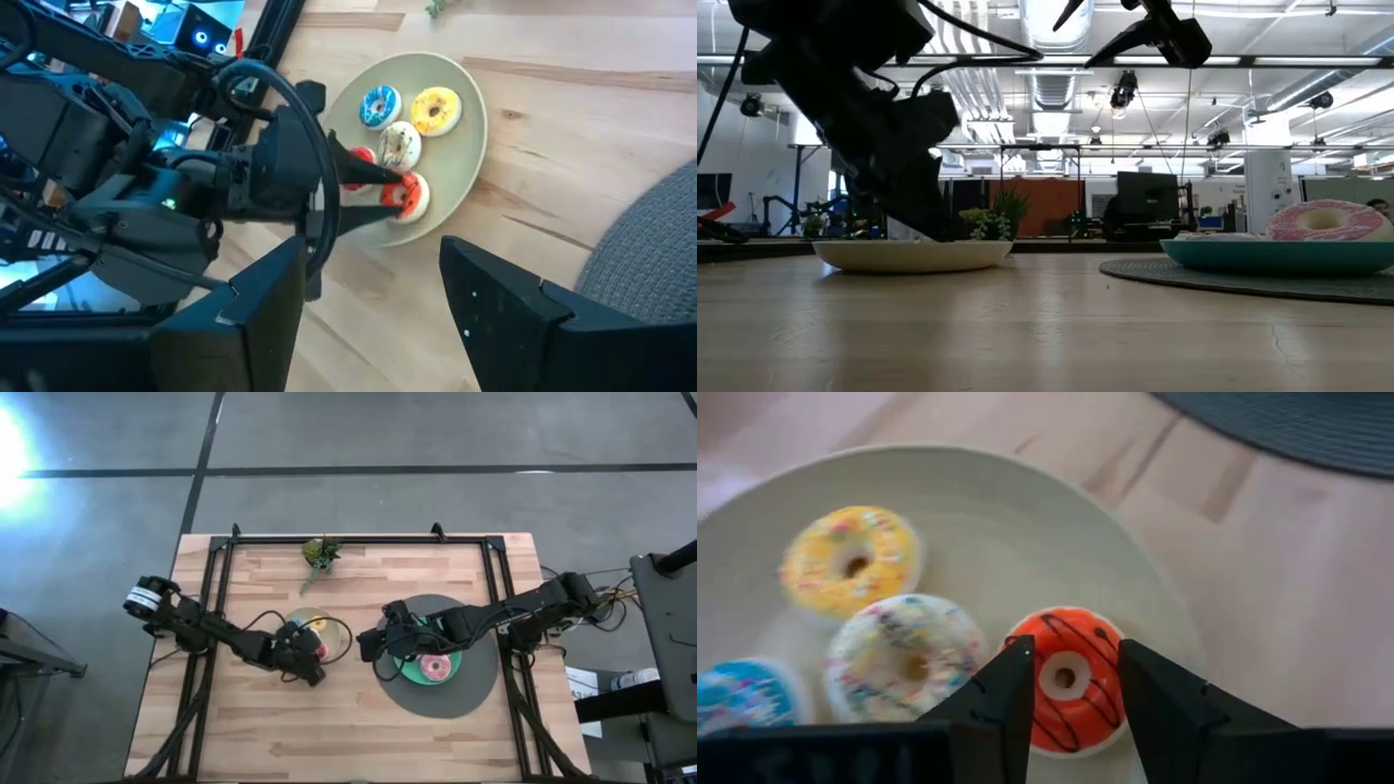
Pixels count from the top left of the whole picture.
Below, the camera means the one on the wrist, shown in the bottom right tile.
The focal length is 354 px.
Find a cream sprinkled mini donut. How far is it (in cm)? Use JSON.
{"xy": [904, 663], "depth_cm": 10.9}
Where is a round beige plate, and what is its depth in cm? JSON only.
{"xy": [1023, 512], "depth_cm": 15.2}
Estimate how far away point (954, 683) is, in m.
0.106
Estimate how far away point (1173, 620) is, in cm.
13.8
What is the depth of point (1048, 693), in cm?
11.0
